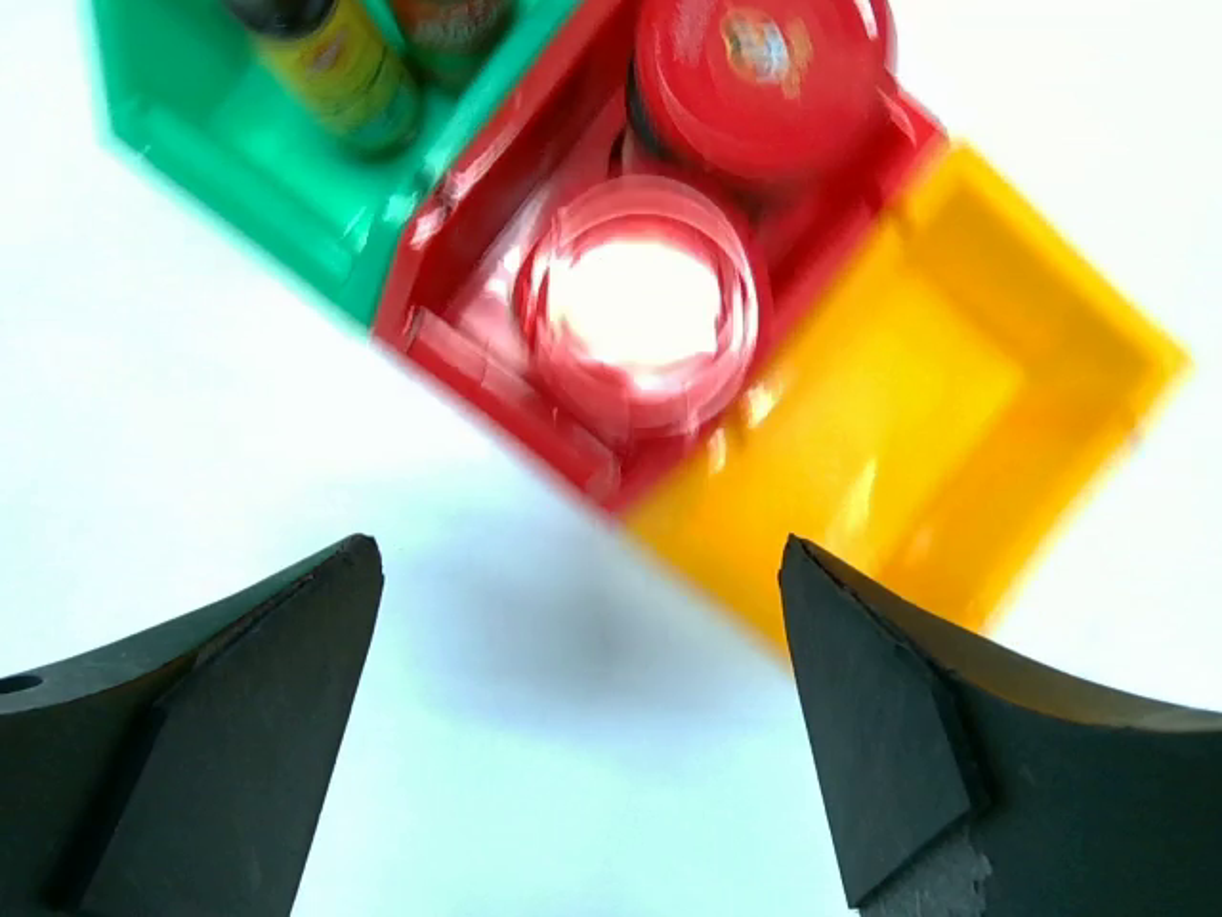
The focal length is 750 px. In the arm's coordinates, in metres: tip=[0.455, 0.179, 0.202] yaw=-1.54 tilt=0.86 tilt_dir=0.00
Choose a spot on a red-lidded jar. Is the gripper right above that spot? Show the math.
Red-lidded jar: at (638, 295)
Spot straight below the gripper: (584, 493)
Error right in the image ≈ 0.015 m
Error up in the image ≈ 0.062 m
Image right, in the arm's axes = (cos(yaw), sin(yaw)) = (cos(-1.54), sin(-1.54)) = (0.031, -1.000)
Image up, in the arm's axes = (-sin(yaw), cos(yaw)) = (1.000, 0.031)
Move = error right × image right + error up × image up = 0.015 × (0.031, -1.000) + 0.062 × (1.000, 0.031) = (0.062, -0.013) m
Target = tip + move = (0.455, 0.179) + (0.062, -0.013) = (0.517, 0.166) m
Length of the move = √(0.062² + (-0.013)²) = 0.063 m
Lined up (within 0.02 m)? 0.063 ≥ 0.02, so no
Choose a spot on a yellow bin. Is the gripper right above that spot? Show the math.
Yellow bin: at (969, 373)
Spot straight below the gripper: (584, 493)
Error right in the image ≈ 0.174 m
Error up in the image ≈ 0.056 m
Image right, in the arm's axes = (cos(yaw), sin(yaw)) = (cos(-1.54), sin(-1.54)) = (0.031, -1.000)
Image up, in the arm's axes = (-sin(yaw), cos(yaw)) = (1.000, 0.031)
Move = error right × image right + error up × image up = 0.174 × (0.031, -1.000) + 0.056 × (1.000, 0.031) = (0.061, -0.172) m
Target = tip + move = (0.455, 0.179) + (0.061, -0.172) = (0.516, 0.007) m
Length of the move = √(0.061² + (-0.172)²) = 0.182 m
Lined up (within 0.02 m)? 0.182 ≥ 0.02, so no
